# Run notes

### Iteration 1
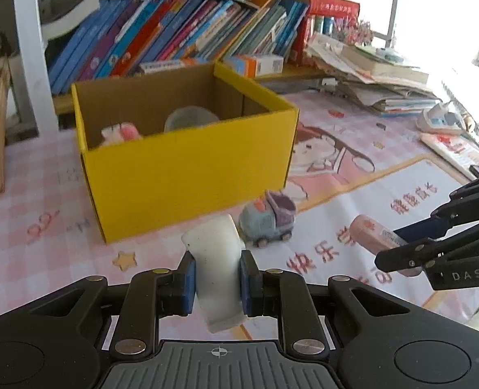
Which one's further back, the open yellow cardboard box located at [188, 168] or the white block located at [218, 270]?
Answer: The open yellow cardboard box.
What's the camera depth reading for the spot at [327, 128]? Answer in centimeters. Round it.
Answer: Roughly 58 cm.
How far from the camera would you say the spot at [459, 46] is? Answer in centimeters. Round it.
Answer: Roughly 67 cm.
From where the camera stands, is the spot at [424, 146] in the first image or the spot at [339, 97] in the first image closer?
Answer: The spot at [424, 146] in the first image.

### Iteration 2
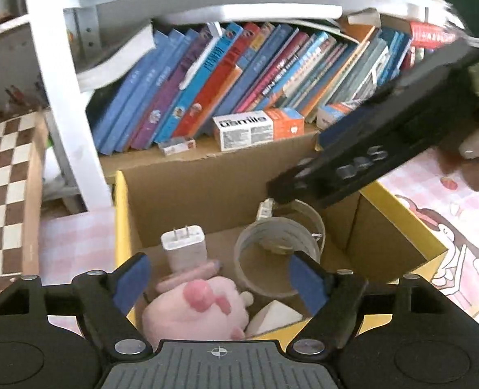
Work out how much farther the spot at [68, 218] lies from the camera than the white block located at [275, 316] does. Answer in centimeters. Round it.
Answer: Roughly 19 cm.
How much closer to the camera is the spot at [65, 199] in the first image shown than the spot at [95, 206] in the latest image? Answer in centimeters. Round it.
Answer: 8 cm.
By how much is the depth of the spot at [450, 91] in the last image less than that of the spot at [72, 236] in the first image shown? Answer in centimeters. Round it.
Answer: 22 cm.
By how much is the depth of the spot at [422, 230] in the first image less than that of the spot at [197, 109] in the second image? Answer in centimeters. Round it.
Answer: 27 cm.
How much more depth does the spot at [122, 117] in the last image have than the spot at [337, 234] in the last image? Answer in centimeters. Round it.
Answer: Roughly 10 cm.
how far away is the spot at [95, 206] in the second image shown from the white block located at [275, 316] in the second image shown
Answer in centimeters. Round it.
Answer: Roughly 33 cm.
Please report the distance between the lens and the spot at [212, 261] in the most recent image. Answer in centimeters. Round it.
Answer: Roughly 34 cm.
